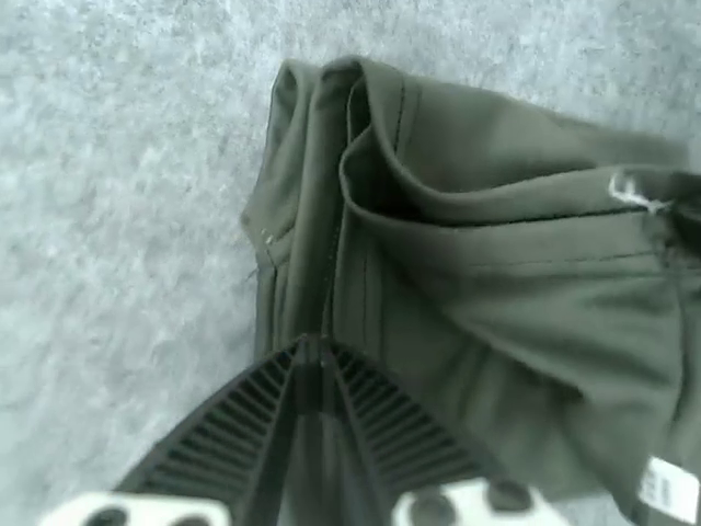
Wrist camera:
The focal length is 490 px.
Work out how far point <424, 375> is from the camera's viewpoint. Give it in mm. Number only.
161
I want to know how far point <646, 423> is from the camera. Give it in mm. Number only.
145
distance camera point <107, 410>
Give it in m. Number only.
0.150
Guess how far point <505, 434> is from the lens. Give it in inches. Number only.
6.3
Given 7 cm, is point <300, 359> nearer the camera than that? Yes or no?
no
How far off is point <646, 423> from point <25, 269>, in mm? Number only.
188
